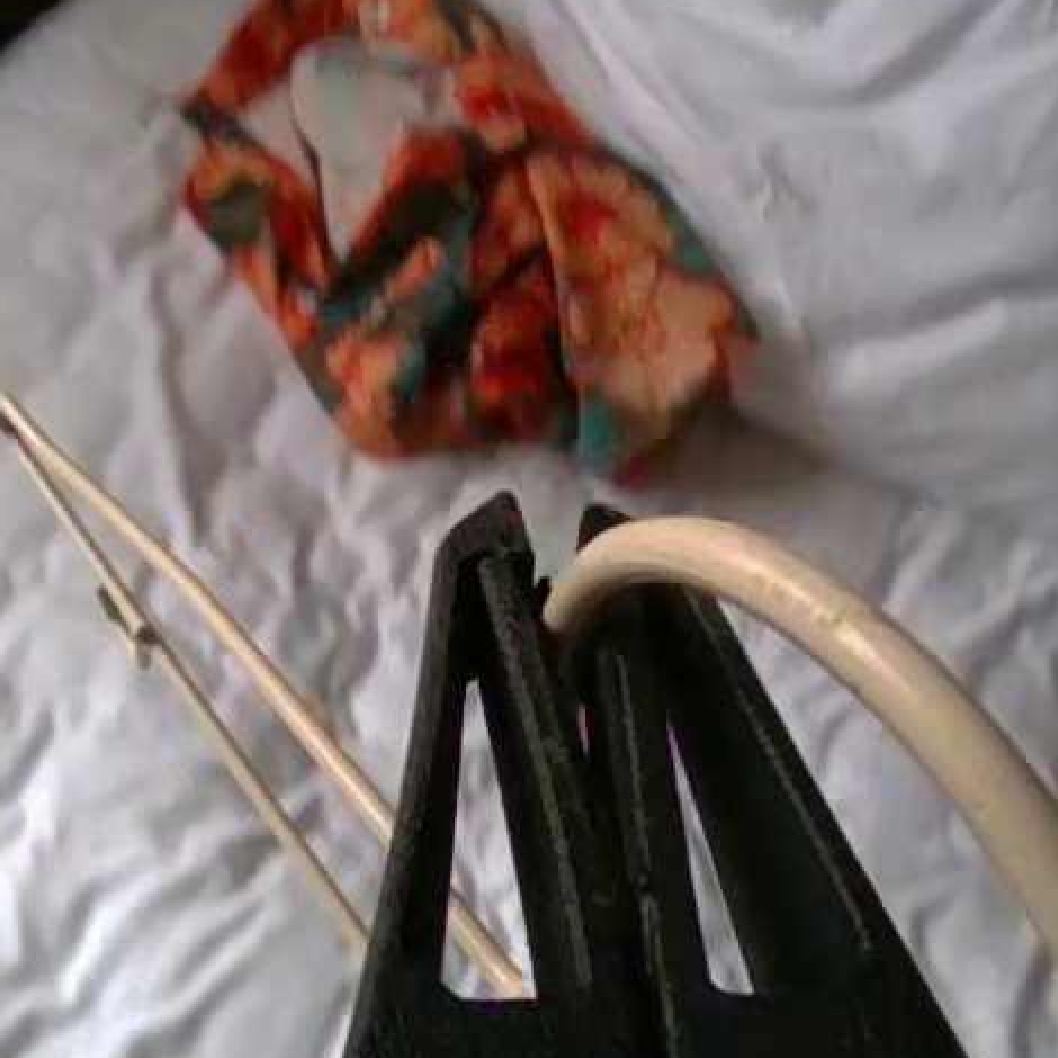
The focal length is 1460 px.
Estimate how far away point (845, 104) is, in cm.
78.3
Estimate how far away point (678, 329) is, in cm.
79.5
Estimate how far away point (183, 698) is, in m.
0.73
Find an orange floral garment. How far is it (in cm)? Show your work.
Location: (514, 311)
Edge pixels: (309, 376), (573, 115)
Size in the image = sqrt((573 - 309)**2 + (376 - 115)**2) = 371 px
Real size ~ 22.1 cm
Depth = focal length * real size / size in the image = 1460 * 22.1 / 371 = 87.0 cm
